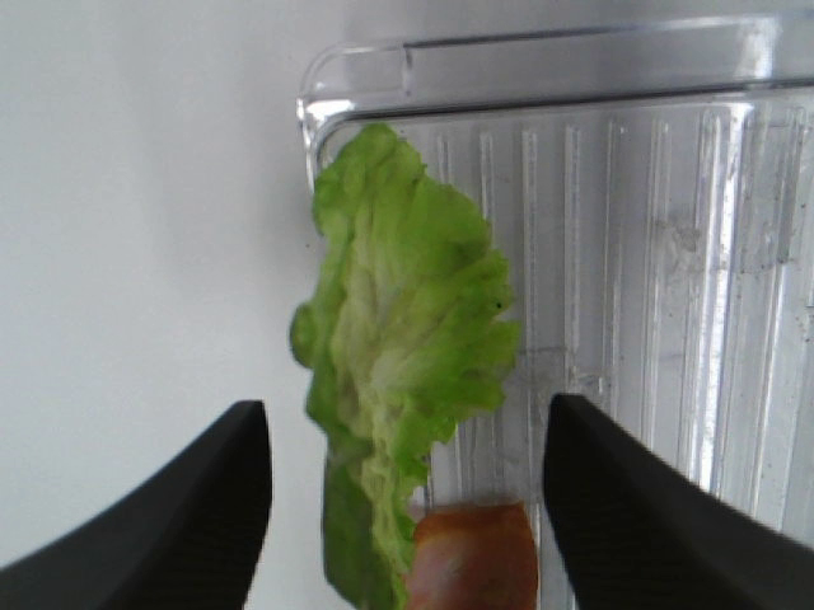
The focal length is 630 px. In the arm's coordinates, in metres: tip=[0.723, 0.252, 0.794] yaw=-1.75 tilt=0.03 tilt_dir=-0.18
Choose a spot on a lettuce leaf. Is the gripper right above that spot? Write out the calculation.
Lettuce leaf: pixel (402, 342)
Spot straight below the gripper: (404, 442)
Error right in the picture ≈ 0.000 m
Error up in the picture ≈ 0.003 m
Picture right, in the arm's axes = (cos(yaw), sin(yaw)) = (cos(-1.75), sin(-1.75)) = (-0.178, -0.984)
Picture up, in the arm's axes = (-sin(yaw), cos(yaw)) = (0.984, -0.178)
Move = error right × picture right + error up × picture up = 0.000 × (-0.178, -0.984) + 0.003 × (0.984, -0.178) = (0.003, -0.001) m
New position = tip + move = (0.723, 0.252) + (0.003, -0.001) = (0.726, 0.251) m
Length of the move = √(0.003² + (-0.001)²) = 0.003 m
Lined up (within 0.02 m)? 0.003 < 0.02, so yes
